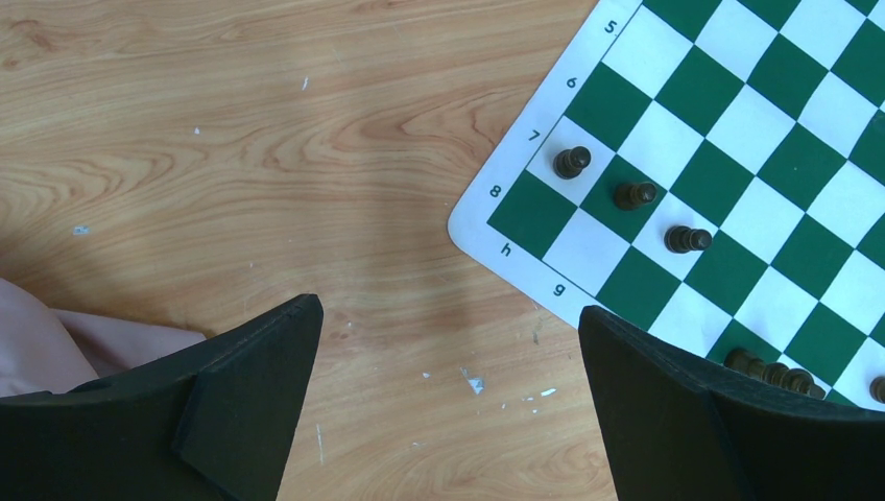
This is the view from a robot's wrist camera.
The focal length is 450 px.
Gripper pointing at the dark pawn seen at [573, 161] with under 3 cm of offset from its axis? Reply YES or NO. NO
What is the Euclidean distance from the gripper fingertips to the board seen at [717, 94]? Roughly is fine. Tell me briefly. Close to 22 cm.
How far the fingers are from the pink cloth seen at [66, 349]? Roughly is fine. Tell me briefly. 18 cm from the fingertips.
if the hand moves 20 cm straight ahead, does it still fall short of the dark pawn seen at [573, 161]
Reply YES or NO. NO
